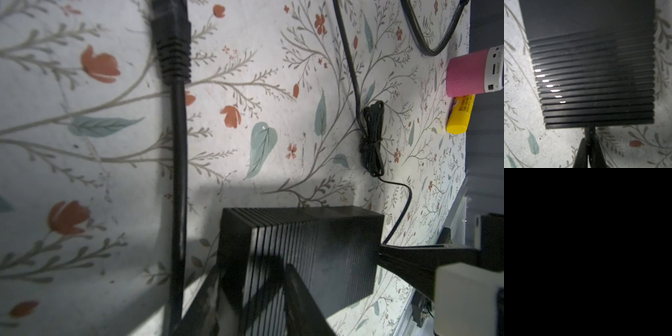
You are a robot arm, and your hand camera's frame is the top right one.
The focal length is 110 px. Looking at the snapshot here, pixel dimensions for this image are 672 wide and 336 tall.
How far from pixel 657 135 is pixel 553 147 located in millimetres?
97

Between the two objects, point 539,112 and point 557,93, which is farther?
point 539,112

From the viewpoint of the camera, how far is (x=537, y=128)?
10.2 cm

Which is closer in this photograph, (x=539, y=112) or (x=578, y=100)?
(x=578, y=100)

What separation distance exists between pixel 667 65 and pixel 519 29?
11.3 cm

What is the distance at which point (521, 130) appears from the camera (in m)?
0.10

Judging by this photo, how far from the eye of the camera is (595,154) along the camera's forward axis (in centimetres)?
7.3

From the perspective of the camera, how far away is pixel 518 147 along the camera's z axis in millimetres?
110

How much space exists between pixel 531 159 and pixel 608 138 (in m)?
0.08

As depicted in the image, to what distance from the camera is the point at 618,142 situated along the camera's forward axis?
3.73 inches

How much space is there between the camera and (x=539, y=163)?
11.2 centimetres

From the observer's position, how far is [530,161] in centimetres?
11.3

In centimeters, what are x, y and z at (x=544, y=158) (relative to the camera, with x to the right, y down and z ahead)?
(-4.4, 7.1, 11.0)

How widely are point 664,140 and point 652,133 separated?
0.01 m

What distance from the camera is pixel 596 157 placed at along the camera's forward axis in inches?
2.80

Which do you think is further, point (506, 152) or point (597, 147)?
point (506, 152)

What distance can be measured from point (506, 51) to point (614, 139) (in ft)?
0.38

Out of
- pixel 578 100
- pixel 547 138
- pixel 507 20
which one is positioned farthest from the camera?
pixel 547 138

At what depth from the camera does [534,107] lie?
0.10m

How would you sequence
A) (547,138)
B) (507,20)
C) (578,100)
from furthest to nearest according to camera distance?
(547,138)
(507,20)
(578,100)

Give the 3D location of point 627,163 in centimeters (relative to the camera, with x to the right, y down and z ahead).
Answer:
(3.7, 7.0, 9.9)

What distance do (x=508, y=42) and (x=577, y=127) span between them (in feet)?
0.27

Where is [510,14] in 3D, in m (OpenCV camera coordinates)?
(-0.058, -0.049, 0.080)
